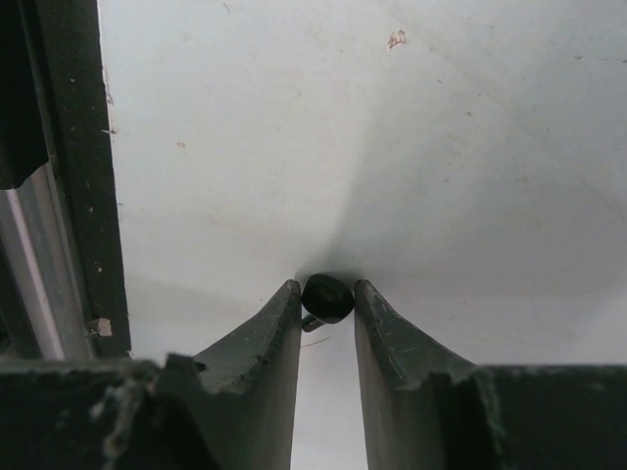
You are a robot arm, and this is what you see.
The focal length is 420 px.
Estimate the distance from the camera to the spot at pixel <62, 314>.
The camera is separated from the spot at pixel <62, 314> by 18.9 centimetres.

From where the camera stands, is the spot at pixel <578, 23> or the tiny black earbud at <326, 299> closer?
Between the spot at pixel <578, 23> and the tiny black earbud at <326, 299>, the lens is nearest to the spot at pixel <578, 23>.

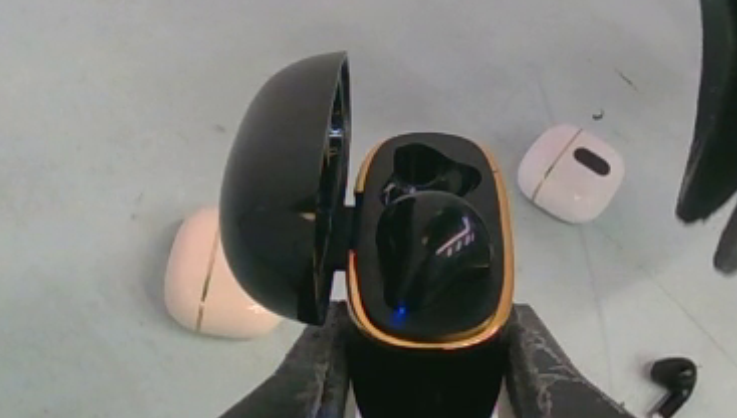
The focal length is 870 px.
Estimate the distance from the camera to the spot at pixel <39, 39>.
The camera is separated from the spot at pixel <39, 39> by 41.0 centimetres.

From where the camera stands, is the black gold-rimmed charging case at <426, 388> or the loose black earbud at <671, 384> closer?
Between the black gold-rimmed charging case at <426, 388> and the loose black earbud at <671, 384>, the lens is nearest to the black gold-rimmed charging case.

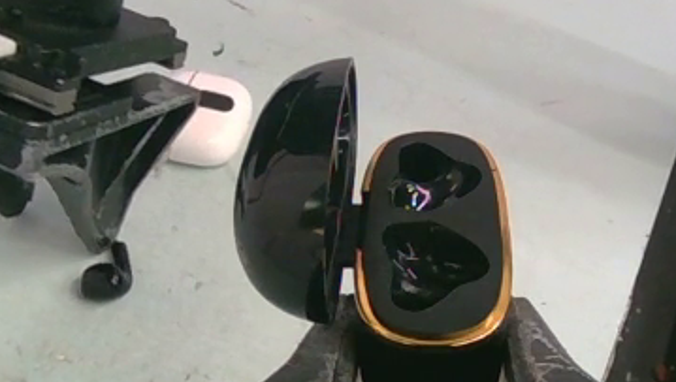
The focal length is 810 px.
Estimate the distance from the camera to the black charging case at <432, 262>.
The camera is separated from the black charging case at <432, 262> by 11.9 centimetres.

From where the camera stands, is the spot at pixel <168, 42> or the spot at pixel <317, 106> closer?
Between the spot at pixel <168, 42> and the spot at pixel <317, 106>, the lens is nearest to the spot at pixel <317, 106>.

